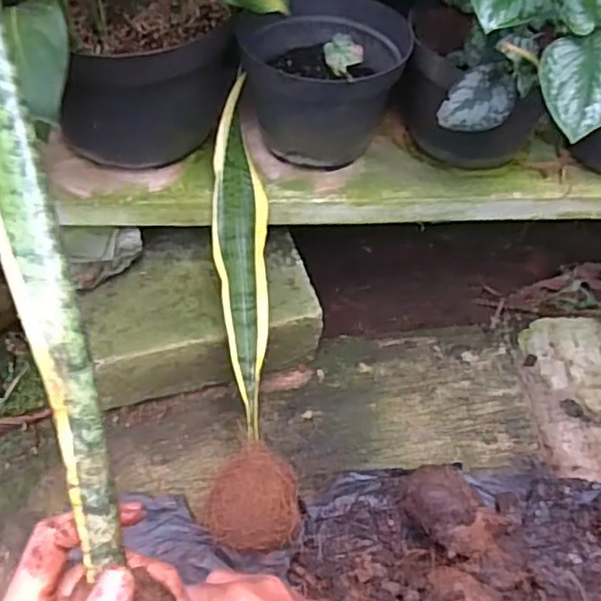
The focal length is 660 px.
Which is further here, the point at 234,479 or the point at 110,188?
the point at 110,188

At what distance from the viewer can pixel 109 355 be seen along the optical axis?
63.2 centimetres

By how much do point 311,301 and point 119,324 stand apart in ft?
0.663

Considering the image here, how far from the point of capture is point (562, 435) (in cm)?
70.1

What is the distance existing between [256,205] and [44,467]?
1.113 feet

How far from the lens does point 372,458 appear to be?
66.6 cm

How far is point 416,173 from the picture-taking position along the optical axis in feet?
2.359

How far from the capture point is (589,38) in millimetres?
520

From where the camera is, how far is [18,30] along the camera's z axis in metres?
0.405

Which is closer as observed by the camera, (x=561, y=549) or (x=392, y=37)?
(x=561, y=549)

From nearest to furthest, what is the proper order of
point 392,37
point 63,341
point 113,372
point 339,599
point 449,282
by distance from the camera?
point 63,341, point 339,599, point 113,372, point 392,37, point 449,282

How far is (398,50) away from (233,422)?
0.430 m

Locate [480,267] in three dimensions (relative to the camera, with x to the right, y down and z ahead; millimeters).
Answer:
(259, -48, 951)

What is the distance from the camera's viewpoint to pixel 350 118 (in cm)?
65.3

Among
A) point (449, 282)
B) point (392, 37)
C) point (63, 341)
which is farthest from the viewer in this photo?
point (449, 282)

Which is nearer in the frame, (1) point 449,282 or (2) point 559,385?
(2) point 559,385

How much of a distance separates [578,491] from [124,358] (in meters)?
0.467

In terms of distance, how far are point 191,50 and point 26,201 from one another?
0.395 meters

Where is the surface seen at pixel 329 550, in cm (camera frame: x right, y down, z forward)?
(2.7, 22.9, 59.9)

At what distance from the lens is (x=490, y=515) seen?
61.0cm

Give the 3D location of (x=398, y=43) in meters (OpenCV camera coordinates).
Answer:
(0.104, -0.273, 0.702)

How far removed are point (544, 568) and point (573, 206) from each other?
1.222 feet

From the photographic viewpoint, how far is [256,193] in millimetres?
680
